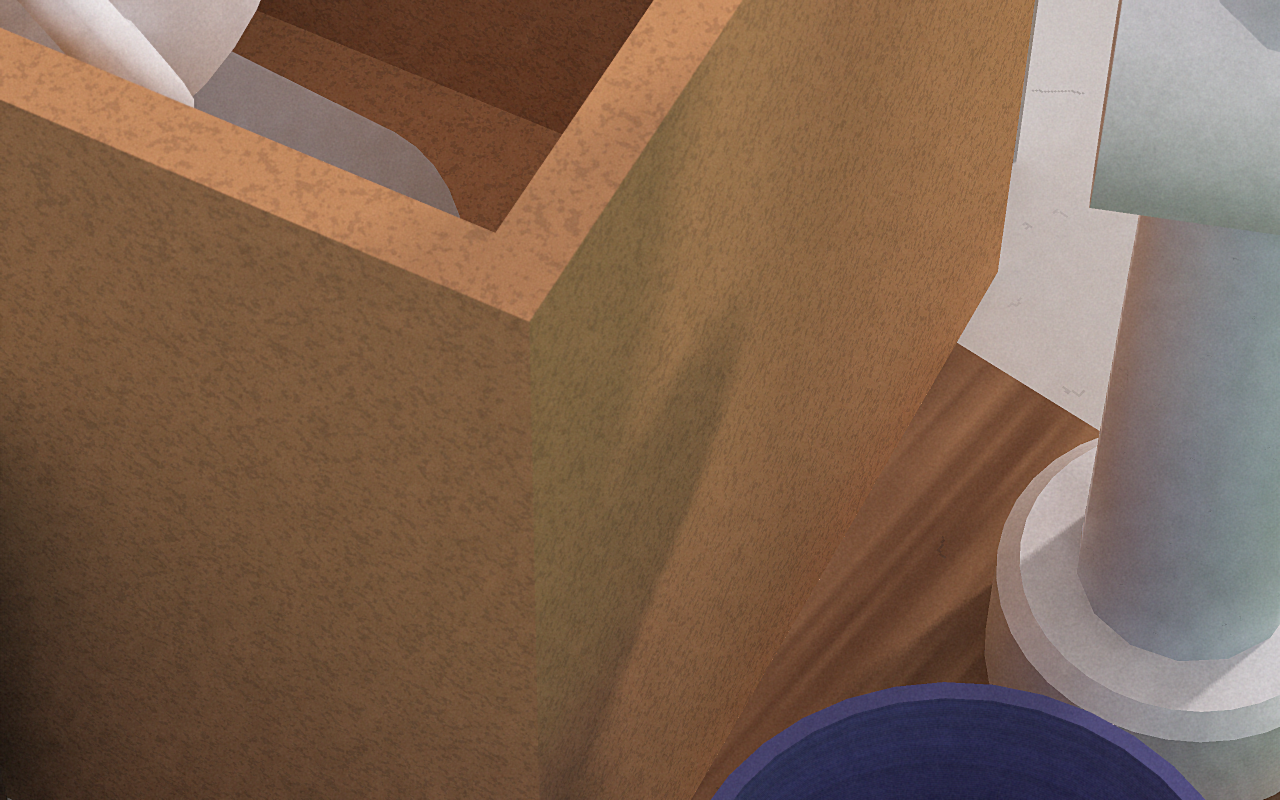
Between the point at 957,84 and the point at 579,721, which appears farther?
the point at 957,84

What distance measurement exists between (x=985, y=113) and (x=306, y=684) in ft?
0.609

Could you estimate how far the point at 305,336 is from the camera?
569 mm

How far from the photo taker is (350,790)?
0.674 m

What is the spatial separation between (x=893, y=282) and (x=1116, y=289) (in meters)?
0.099

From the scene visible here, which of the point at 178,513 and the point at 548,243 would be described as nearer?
the point at 548,243

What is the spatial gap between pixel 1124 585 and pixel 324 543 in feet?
0.562

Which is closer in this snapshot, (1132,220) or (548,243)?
(548,243)

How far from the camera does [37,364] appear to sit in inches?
24.14

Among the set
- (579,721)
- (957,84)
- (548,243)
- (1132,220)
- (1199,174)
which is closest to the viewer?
(548,243)

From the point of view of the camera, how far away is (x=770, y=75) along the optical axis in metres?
0.602

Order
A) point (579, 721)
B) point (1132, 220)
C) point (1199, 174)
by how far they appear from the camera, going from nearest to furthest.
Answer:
point (1199, 174), point (579, 721), point (1132, 220)

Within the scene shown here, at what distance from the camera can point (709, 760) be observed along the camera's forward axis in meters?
0.749

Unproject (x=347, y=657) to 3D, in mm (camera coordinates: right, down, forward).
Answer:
(-47, 41, 638)

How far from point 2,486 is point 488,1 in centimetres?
20.4

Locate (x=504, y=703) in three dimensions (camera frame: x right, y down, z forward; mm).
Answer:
(-21, 48, 624)

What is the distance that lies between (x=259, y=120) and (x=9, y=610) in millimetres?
95

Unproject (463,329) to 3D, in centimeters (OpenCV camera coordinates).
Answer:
(-2.4, -1.0, 54.7)

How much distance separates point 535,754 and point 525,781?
0.034 feet

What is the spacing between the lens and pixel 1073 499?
0.746 metres

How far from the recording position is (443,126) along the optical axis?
33.02 inches

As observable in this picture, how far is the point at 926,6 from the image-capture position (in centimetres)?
67.6

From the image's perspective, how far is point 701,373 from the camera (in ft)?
2.076
